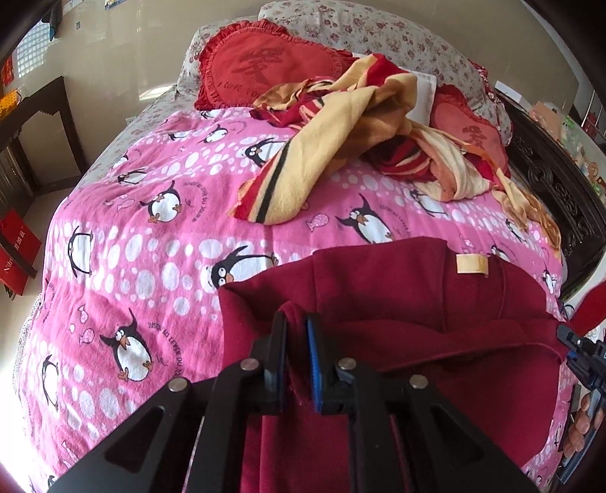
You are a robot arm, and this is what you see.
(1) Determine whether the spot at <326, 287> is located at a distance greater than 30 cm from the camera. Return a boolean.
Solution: False
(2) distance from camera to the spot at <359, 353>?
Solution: Approx. 11.8 cm.
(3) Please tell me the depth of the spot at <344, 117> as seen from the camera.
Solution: Approx. 16.8 cm.
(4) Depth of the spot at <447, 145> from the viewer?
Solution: Approx. 22.0 cm.
